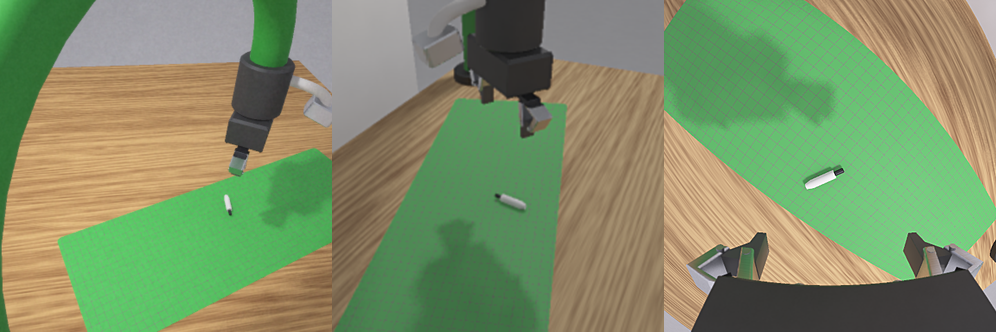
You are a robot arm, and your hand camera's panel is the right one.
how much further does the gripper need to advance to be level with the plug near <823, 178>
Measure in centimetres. 11.5 cm
